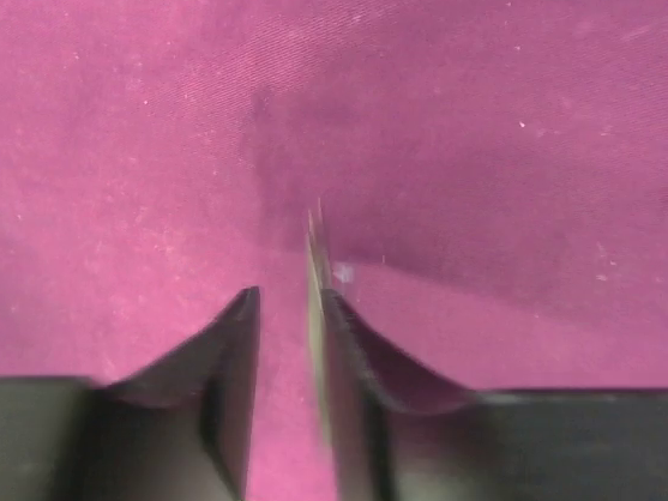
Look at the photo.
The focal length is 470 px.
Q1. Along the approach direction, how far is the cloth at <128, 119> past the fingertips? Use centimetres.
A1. Estimated 6.0 centimetres.

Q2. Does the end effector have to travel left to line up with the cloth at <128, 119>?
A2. yes

